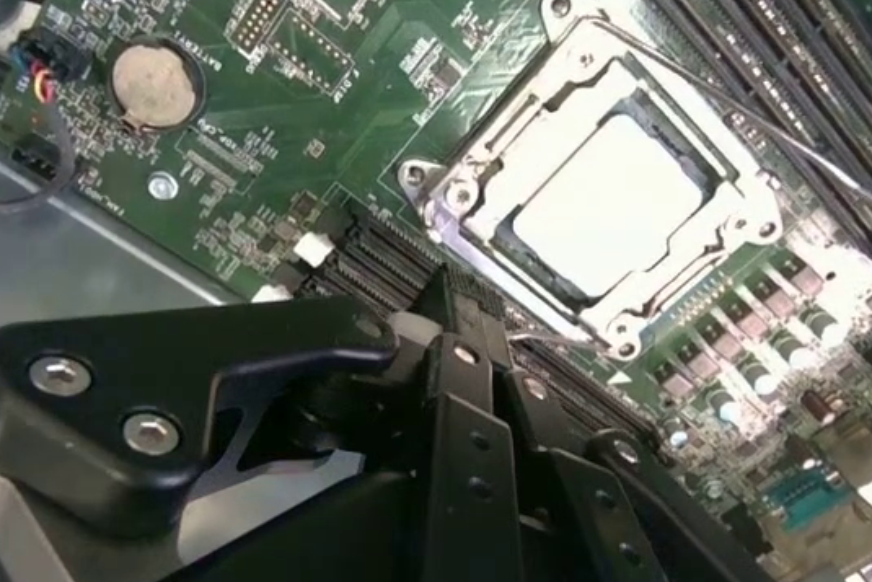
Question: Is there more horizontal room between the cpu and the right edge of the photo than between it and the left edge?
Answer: No

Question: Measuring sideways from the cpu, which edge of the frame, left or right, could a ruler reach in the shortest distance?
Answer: Right

